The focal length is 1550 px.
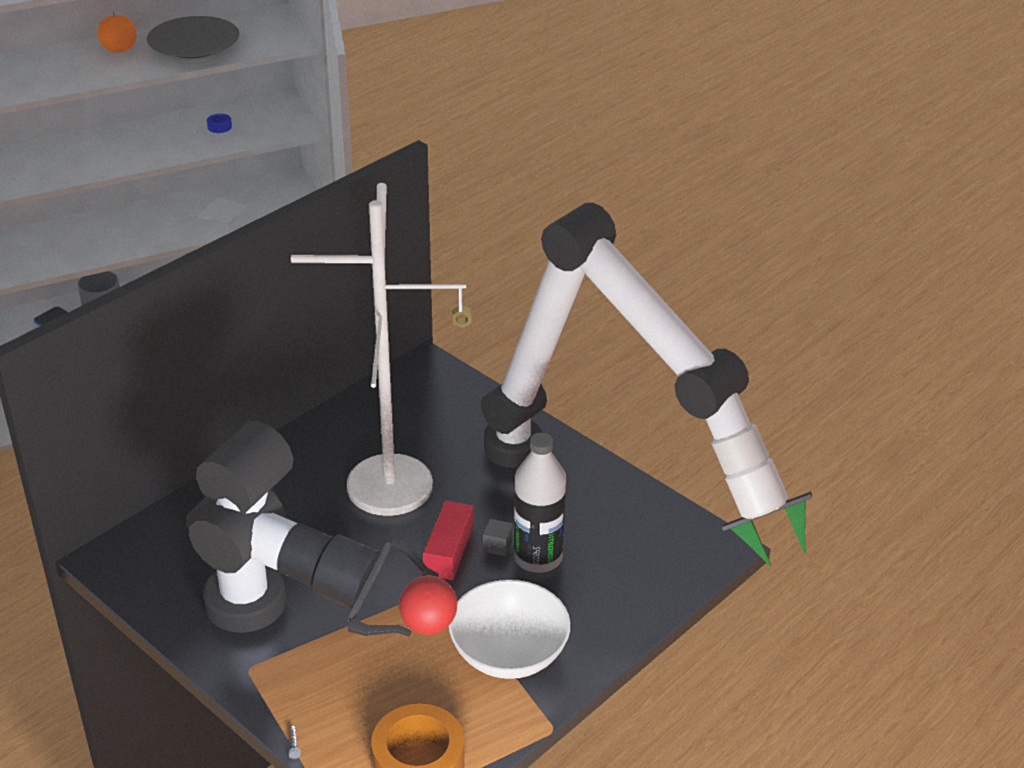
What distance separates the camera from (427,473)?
2.289 m

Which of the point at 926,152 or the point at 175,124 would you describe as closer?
the point at 175,124

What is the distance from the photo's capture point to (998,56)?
16.399ft

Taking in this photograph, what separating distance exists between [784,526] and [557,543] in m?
1.266

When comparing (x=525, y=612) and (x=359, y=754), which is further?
(x=525, y=612)

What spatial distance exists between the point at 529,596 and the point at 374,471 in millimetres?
357

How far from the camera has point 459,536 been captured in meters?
2.146

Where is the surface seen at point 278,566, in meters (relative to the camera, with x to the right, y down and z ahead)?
(-0.286, 0.224, 1.901)

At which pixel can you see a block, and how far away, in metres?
[497,537], 2.158 metres

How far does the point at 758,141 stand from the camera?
4555mm

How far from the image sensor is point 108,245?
334.0cm

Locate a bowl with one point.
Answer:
(510, 628)

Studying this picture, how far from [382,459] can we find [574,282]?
0.448m

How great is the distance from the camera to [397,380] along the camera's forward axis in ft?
8.143

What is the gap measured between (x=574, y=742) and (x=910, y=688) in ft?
2.151

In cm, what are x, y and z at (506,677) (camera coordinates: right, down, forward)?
(-0.7, 37.2, 196.4)

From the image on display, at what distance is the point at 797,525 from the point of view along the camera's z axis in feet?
6.663

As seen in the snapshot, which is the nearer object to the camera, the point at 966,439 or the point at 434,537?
the point at 434,537

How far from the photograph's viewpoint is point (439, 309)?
388.3 cm
